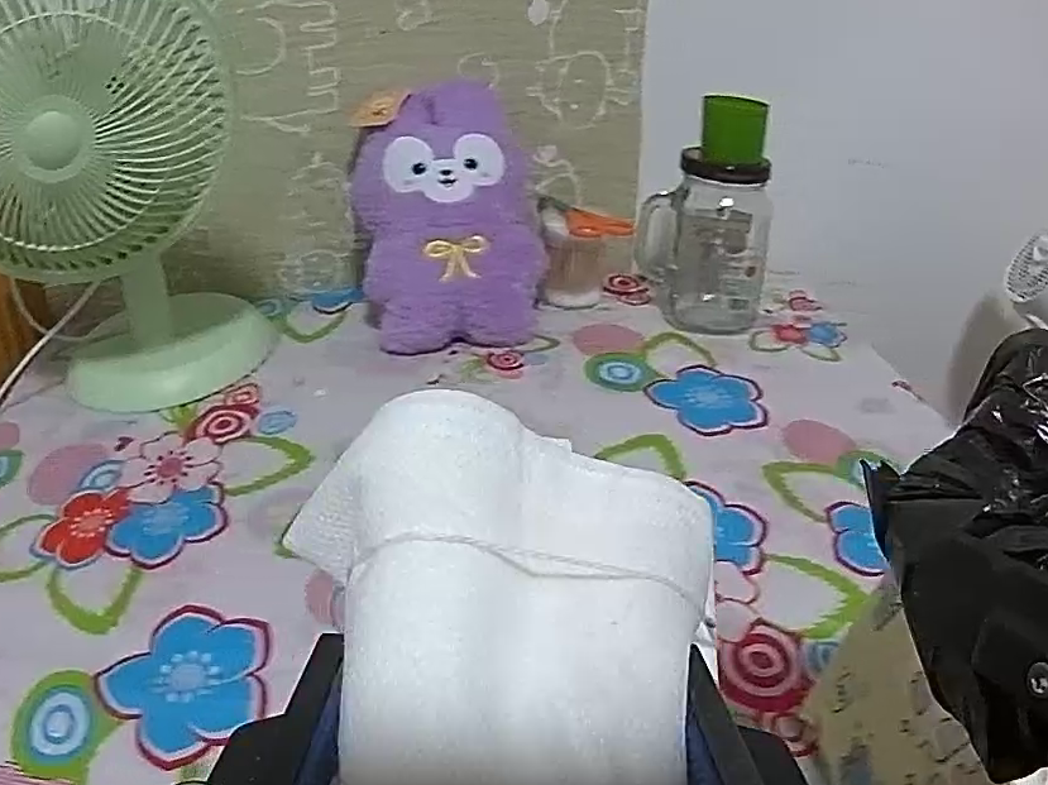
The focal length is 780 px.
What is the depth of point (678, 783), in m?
0.09
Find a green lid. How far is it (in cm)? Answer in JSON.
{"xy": [735, 132], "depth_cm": 52.6}
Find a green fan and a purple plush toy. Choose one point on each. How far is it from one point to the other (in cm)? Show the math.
Green fan: pixel (66, 156), depth ≈ 37.1 cm
Purple plush toy: pixel (451, 219), depth ≈ 55.2 cm
Difference in the image plane ≈ 21.2 cm
Depth difference = 55.2 - 37.1 = 18.1 cm
Total distance = √(difference in the image plane² + depth difference²) = √(21.2² + 18.1²) = 27.9 cm
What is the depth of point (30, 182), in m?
0.37
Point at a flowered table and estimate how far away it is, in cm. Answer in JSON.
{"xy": [192, 484], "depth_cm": 44.7}
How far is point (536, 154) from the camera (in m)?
0.65
